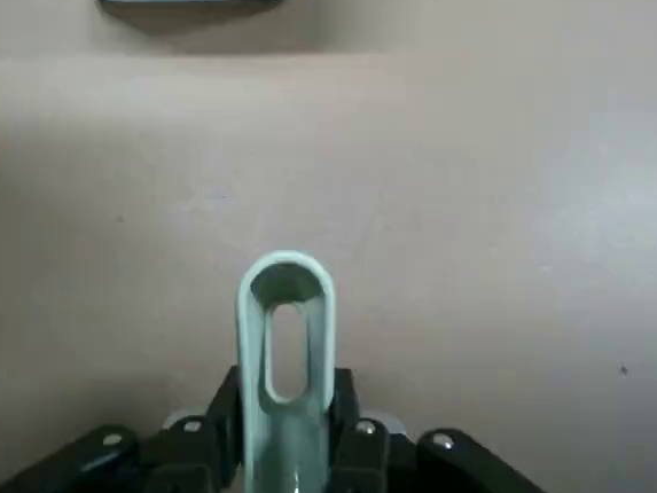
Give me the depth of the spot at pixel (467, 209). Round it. 25 centimeters
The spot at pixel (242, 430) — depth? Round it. 13 centimeters
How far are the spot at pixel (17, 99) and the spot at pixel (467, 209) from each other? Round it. 27 centimeters
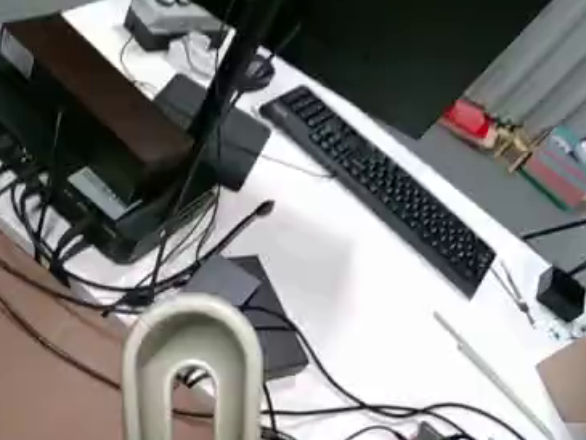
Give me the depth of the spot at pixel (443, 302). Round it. 93 centimeters
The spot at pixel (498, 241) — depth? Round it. 112 centimeters
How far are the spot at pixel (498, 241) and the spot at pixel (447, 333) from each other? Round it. 30 centimeters
